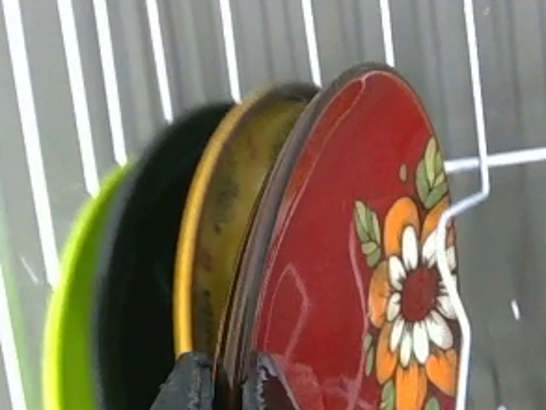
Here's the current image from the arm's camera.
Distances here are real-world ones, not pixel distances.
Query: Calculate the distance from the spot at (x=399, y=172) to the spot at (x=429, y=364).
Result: 2.7 in
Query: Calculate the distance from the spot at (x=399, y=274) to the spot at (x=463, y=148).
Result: 4.2 in
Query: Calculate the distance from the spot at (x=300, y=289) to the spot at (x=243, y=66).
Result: 6.6 in
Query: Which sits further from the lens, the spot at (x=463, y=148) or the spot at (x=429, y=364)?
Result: The spot at (x=463, y=148)
